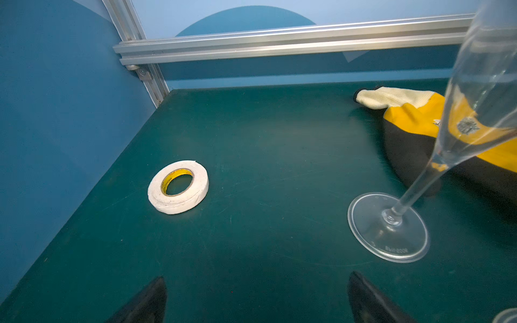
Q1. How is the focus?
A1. The picture is a little soft but clear enough to make out the main objects.

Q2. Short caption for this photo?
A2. Tape and a glass on a green table

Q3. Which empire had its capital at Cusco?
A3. The Inca Empire

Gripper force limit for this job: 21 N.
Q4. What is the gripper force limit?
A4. The gripper force limit is 21 N.

Q5. sideways offset the tape roll @ x=179, y=186 vs gripper
(Unit: mm) Answer in JSON. Count right as positive.
A5. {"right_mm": -94}

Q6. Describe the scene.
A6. A dark green tabletop is bordered by blue panels and a metal rail. A roll of white tape lies on the left, and a clear stemmed glass stands on the right. Behind the glass is a black, yellow and cream item that looks like fabric, and dark gripper tips show at the bottom edge.

